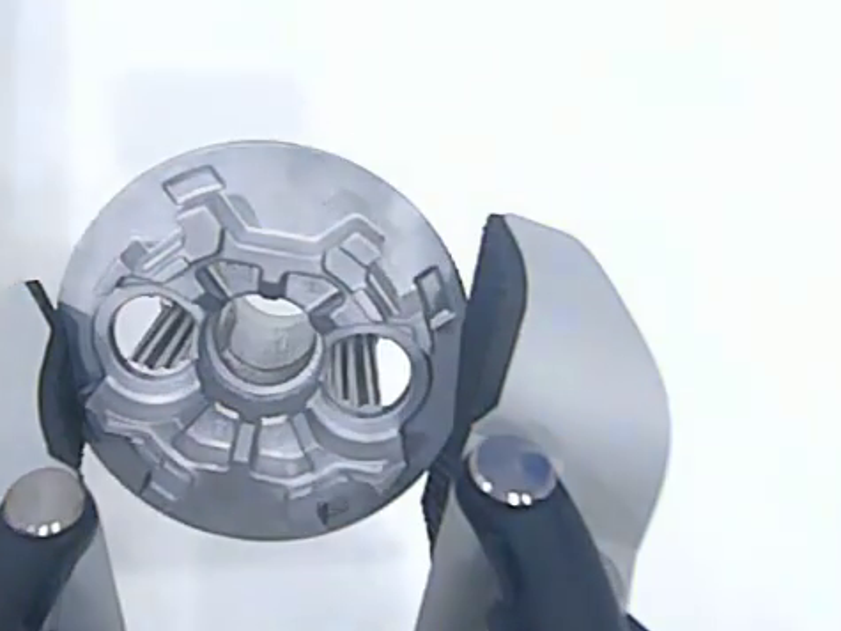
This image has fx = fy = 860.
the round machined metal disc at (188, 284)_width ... 5cm.
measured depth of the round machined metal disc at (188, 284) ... 11cm.
